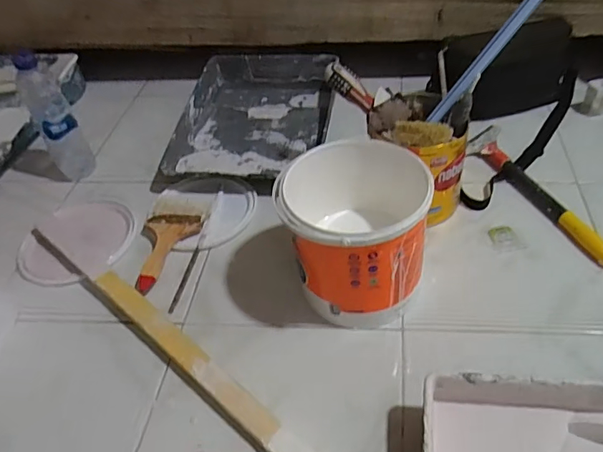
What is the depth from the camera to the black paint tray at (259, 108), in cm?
98.2
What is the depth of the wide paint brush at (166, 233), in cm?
78.5
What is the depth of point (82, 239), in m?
0.808
